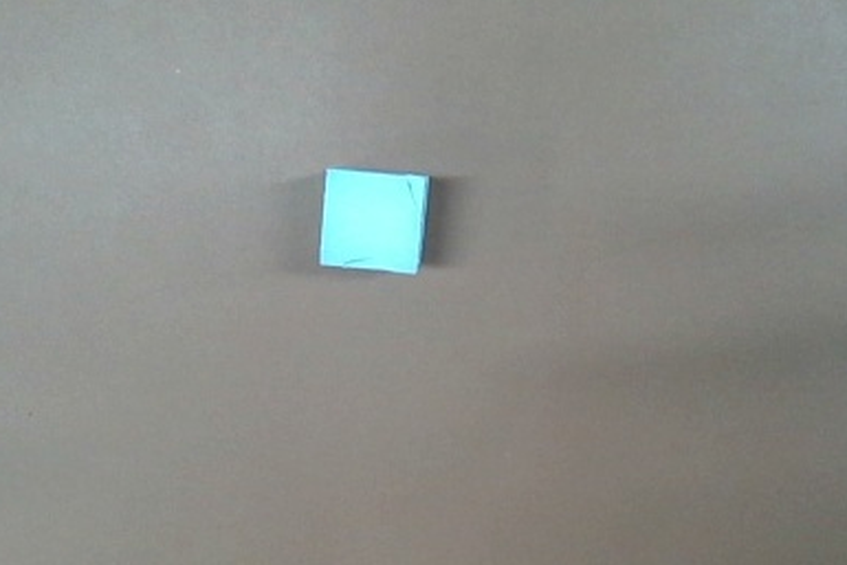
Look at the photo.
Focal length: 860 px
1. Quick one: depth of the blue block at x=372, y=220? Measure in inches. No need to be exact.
21 in
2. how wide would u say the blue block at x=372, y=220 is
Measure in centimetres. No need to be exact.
7 cm
